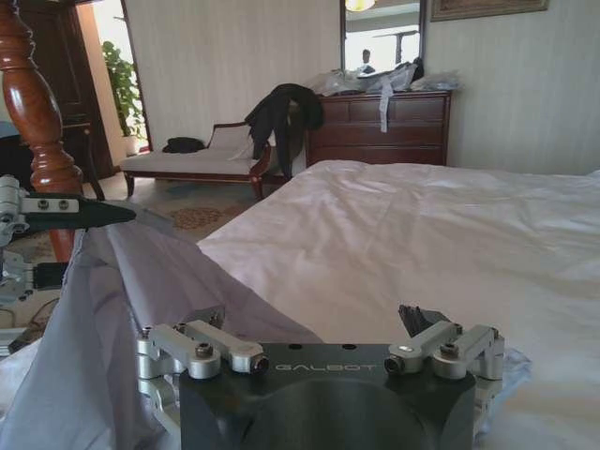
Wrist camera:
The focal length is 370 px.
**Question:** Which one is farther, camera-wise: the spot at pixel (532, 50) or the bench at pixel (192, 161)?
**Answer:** the bench at pixel (192, 161)

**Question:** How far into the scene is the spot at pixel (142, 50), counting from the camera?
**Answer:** 4.07 meters

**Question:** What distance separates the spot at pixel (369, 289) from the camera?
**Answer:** 0.64 meters

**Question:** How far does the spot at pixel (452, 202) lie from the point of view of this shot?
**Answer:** 1.08 meters

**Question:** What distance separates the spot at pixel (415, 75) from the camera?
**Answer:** 2.96 meters

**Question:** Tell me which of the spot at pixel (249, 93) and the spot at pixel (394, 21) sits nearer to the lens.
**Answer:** the spot at pixel (394, 21)

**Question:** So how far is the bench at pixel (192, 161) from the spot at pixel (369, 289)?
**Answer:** 3.12 meters

